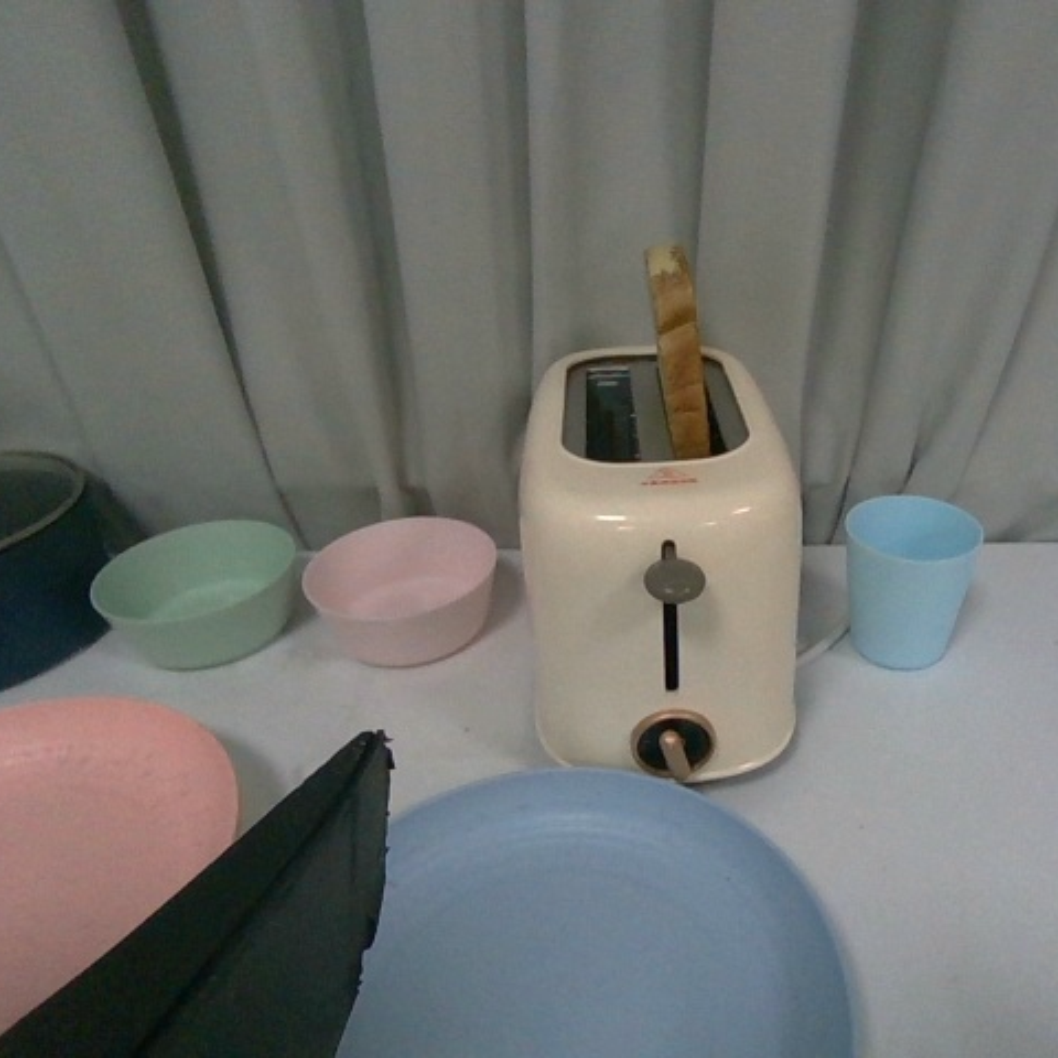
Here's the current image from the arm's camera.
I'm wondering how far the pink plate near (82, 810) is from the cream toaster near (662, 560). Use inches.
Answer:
About 12.5 inches
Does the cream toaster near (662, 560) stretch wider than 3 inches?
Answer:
Yes
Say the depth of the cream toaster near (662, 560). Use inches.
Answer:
About 14.1 inches
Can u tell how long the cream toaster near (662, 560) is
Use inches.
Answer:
About 7.8 inches
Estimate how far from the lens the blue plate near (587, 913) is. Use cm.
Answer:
About 37.1 centimeters
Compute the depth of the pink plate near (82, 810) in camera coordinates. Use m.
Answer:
About 0.427 meters
